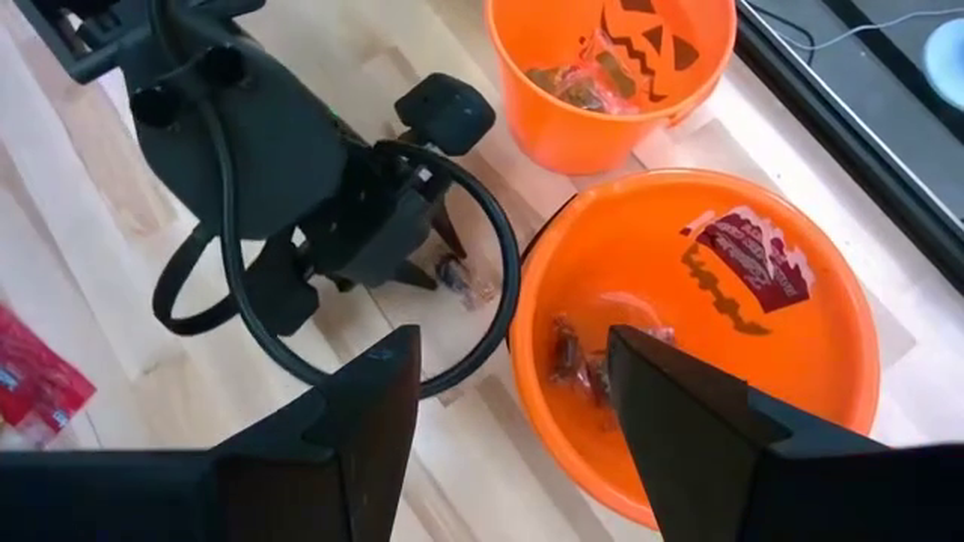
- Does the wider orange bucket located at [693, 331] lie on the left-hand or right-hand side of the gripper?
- right
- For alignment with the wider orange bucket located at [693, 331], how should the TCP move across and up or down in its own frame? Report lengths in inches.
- right: 5.4 in / down: 4.0 in
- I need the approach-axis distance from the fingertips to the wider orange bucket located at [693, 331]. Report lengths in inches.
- 7.9 in
